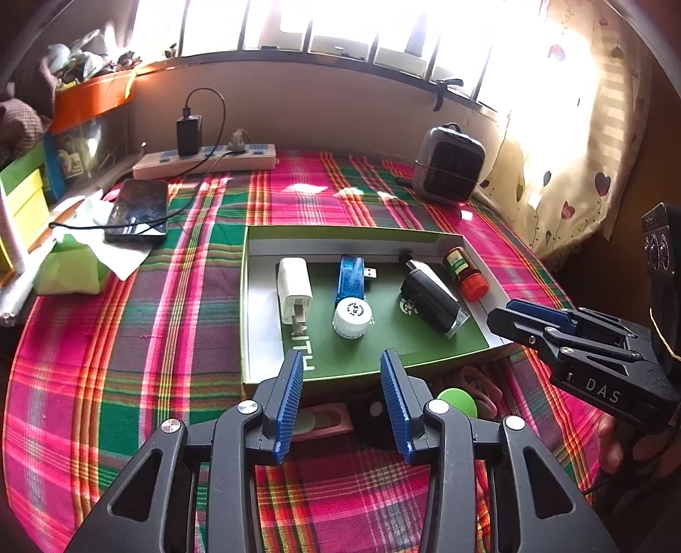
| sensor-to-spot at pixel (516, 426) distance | 6.0 cm |
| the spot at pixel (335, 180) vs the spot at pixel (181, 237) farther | the spot at pixel (335, 180) |
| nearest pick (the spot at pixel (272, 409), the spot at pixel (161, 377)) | the spot at pixel (272, 409) |
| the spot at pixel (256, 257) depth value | 24.1 cm |
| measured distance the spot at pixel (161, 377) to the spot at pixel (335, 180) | 37.6 cm |
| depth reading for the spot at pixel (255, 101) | 42.2 cm |
